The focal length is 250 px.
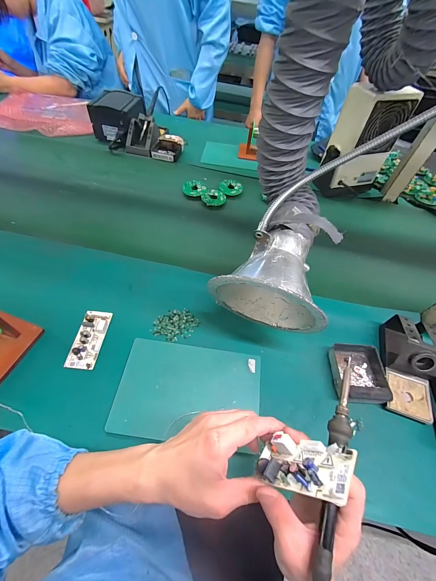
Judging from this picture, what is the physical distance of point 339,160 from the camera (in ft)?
1.201

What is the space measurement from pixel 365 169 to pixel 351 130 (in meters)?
0.134

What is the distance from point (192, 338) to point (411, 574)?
109.7 centimetres

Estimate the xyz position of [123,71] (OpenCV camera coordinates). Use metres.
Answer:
(-0.365, -0.847, 0.978)

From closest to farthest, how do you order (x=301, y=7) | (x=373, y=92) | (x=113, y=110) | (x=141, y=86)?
(x=301, y=7), (x=373, y=92), (x=113, y=110), (x=141, y=86)

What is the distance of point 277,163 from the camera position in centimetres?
39.9

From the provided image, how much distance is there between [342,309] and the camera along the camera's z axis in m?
0.544

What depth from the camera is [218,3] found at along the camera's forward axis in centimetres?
77.6

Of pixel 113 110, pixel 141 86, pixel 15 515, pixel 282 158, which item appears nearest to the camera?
pixel 15 515

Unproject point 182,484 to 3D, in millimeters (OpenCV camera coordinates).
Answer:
(-31, 173, 225)

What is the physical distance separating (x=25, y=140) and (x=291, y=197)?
0.843 metres

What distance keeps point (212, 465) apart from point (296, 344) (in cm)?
29.1

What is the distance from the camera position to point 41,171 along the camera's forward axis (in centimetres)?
68.4

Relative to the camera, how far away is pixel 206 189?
69.1cm

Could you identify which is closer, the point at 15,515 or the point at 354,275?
the point at 15,515

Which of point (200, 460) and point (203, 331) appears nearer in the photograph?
point (200, 460)

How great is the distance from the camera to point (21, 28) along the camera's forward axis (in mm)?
1022

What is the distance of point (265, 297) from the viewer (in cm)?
44.1

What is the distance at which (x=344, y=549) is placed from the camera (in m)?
0.212

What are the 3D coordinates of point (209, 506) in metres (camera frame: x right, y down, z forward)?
(-0.008, 0.188, 0.221)

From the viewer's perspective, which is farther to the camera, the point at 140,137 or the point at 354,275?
the point at 140,137

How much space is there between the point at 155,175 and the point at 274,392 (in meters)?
0.645

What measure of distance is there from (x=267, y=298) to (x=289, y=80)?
0.300 metres
